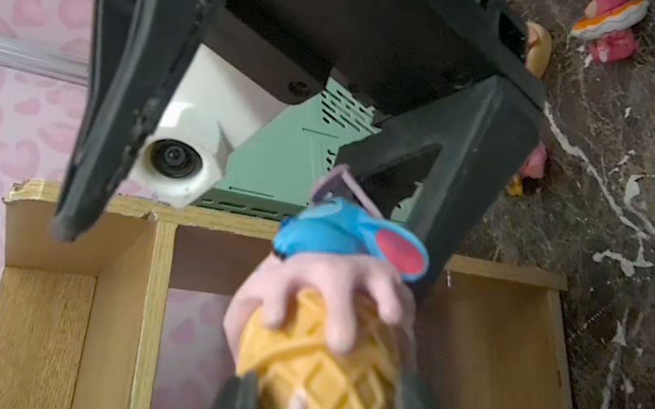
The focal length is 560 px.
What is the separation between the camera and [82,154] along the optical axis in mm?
103

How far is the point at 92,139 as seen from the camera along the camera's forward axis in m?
0.102

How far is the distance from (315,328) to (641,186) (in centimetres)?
39.8

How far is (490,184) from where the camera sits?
141mm

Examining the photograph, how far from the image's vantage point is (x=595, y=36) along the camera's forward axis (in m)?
0.416

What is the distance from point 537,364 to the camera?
18.28 inches

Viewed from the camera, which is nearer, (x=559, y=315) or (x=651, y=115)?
(x=651, y=115)

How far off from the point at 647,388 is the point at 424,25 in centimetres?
36.2

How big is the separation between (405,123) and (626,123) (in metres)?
0.339

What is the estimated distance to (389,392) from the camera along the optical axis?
0.299 ft

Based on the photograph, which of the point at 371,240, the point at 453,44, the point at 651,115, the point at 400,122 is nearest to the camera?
the point at 371,240

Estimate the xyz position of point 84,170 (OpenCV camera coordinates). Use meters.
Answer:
(-0.043, -0.006, 0.100)

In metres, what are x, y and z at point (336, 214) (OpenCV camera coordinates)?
(0.002, 0.001, 0.121)

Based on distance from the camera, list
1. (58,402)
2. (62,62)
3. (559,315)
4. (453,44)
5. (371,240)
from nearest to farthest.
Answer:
(371,240)
(453,44)
(559,315)
(58,402)
(62,62)

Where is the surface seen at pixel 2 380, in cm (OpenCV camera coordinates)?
(-26.5, 12.9, 49.6)

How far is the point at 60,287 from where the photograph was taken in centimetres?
52.4

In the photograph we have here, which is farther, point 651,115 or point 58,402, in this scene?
point 58,402

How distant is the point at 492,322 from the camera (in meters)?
0.513

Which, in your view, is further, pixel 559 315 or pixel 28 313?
pixel 28 313

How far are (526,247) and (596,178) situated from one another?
3.46 inches

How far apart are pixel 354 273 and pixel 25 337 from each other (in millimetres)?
489

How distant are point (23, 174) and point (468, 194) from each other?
81.6 cm

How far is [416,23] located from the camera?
0.137 m
